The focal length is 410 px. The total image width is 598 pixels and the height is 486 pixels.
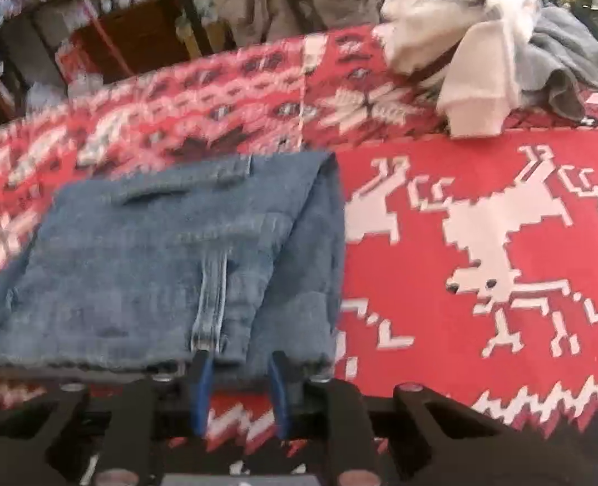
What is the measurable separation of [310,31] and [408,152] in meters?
1.05

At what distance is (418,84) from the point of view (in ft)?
1.18

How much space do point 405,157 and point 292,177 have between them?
0.09 m

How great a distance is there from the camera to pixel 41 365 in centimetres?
18.5

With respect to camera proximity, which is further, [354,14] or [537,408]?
[354,14]

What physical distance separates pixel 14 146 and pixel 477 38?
25.23 inches

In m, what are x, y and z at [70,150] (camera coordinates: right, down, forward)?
(-0.279, -0.120, 0.446)

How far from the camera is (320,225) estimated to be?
0.753ft

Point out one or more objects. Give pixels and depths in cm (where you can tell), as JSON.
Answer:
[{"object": "jeans", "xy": [155, 256], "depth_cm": 22.7}, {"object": "grey garment", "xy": [572, 55]}]

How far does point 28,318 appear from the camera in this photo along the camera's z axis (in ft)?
0.70

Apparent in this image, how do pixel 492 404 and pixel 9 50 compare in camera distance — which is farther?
pixel 9 50

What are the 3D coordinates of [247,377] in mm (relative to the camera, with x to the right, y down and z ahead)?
(-22, 59, 174)

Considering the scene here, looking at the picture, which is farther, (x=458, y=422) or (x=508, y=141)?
(x=508, y=141)

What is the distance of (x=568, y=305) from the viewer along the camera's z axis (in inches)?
7.02

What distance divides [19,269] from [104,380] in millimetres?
159

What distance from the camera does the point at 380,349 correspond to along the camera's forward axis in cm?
19.0

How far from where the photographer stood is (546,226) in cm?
21.6

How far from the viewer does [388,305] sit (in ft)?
0.68
